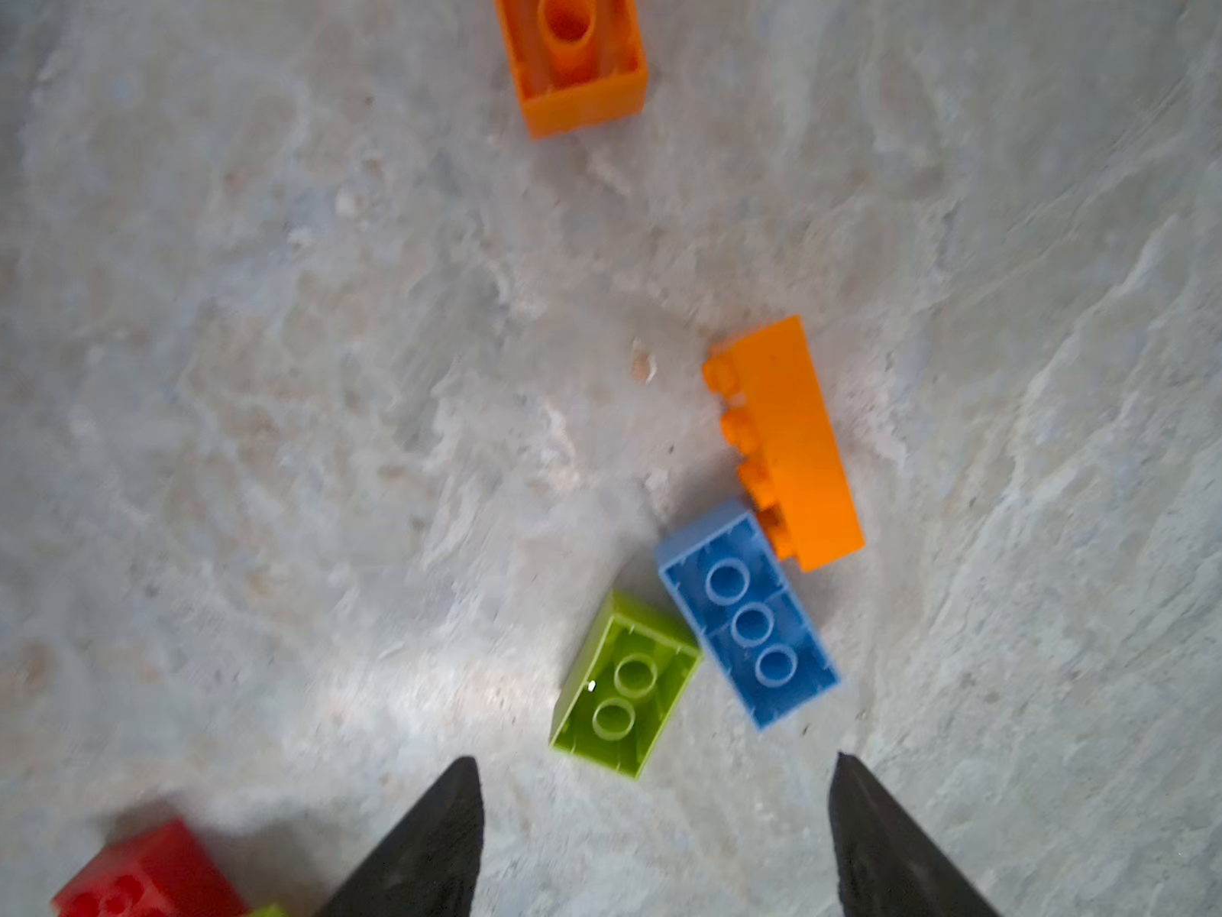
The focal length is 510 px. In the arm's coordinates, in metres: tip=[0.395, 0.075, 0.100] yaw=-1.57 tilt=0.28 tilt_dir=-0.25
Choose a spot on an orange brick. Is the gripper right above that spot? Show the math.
Orange brick: at (791, 445)
Where the gripper would land: (636, 612)
Gap right in the image: about 0.042 m
Gap up in the image: about 0.052 m
Image right, in the arm's axes = (cos(yaw), sin(yaw)) = (cos(-1.57), sin(-1.57)) = (0.001, -1.000)
Image up, in the arm's axes = (-sin(yaw), cos(yaw)) = (1.000, 0.001)
Move = gap right * image right + gap up * image up = 0.042 * (0.001, -1.000) + 0.052 * (1.000, 0.001) = (0.052, -0.042) m
Goal = tip + move = (0.395, 0.075) + (0.052, -0.042) = (0.447, 0.033) m
Length of the move = sqrt(0.052^2 + (-0.042)^2) = 0.067 m
Lined up (within 0.02 m)? 0.067 >= 0.02, so no
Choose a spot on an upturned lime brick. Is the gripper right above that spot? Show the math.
Upturned lime brick: at (626, 688)
Where the gripper would land: (636, 612)
Gap right in the image: about -0.004 m
Gap up in the image: about -0.023 m
Image right, in the arm's axes = (cos(yaw), sin(yaw)) = (cos(-1.57), sin(-1.57)) = (0.001, -1.000)
Image up, in the arm's axes = (-sin(yaw), cos(yaw)) = (1.000, 0.001)
Move = gap right * image right + gap up * image up = -0.004 * (0.001, -1.000) + (-0.023) * (1.000, 0.001) = (-0.023, 0.004) m
Goal = tip + move = (0.395, 0.075) + (-0.023, 0.004) = (0.372, 0.079) m
Length of the move = sqrt((-0.023)^2 + 0.004^2) = 0.023 m
Lined up (within 0.02 m)? 0.023 >= 0.02, so no
